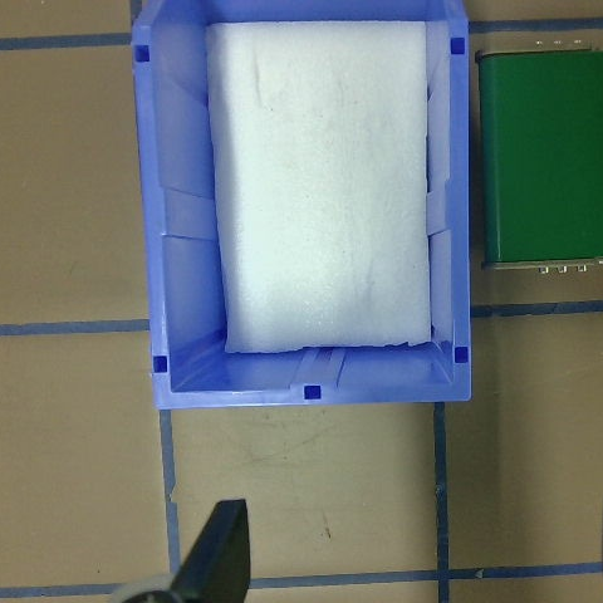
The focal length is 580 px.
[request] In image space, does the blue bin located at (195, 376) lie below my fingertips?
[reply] no
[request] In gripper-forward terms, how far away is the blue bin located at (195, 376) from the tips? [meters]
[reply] 0.241
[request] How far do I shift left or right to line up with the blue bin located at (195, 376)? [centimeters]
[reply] left: 14.0
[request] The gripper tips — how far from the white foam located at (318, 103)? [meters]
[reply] 0.373
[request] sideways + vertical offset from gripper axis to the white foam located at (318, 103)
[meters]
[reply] left: 0.061 and up: 0.180
